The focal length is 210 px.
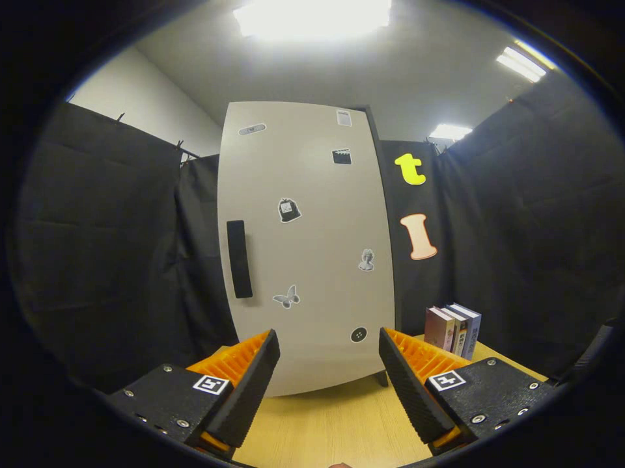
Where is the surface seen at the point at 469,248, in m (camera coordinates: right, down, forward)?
(0.897, 0.088, 0.987)

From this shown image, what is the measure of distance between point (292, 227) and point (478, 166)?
1148 millimetres

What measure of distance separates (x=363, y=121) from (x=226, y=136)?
0.312 meters

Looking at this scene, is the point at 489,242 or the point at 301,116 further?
the point at 489,242

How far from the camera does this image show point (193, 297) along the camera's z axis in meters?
0.978

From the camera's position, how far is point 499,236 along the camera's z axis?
0.739m

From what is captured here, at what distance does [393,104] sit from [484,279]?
240.9 centimetres

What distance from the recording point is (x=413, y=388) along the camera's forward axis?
6.3cm

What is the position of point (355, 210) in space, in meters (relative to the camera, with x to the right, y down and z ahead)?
(0.081, -0.050, 0.393)

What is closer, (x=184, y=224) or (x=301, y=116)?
(x=301, y=116)

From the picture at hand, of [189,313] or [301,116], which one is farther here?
[189,313]

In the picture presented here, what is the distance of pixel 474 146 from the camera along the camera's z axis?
33.14 inches

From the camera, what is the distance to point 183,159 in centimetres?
125.2

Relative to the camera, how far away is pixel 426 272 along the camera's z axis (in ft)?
3.535

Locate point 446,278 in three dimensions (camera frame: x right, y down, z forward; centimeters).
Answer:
(78.4, 29.6, 104.7)

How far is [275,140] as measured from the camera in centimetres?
35.8

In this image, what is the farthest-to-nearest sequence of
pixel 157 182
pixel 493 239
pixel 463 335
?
pixel 157 182 → pixel 493 239 → pixel 463 335

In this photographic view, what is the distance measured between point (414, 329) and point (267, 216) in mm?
1134

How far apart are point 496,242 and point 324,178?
38.31 inches

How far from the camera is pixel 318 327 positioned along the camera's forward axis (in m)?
0.342

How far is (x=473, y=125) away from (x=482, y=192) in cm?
239.7

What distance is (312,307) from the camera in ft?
1.130

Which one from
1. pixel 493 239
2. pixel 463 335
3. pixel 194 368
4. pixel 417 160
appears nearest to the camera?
pixel 194 368
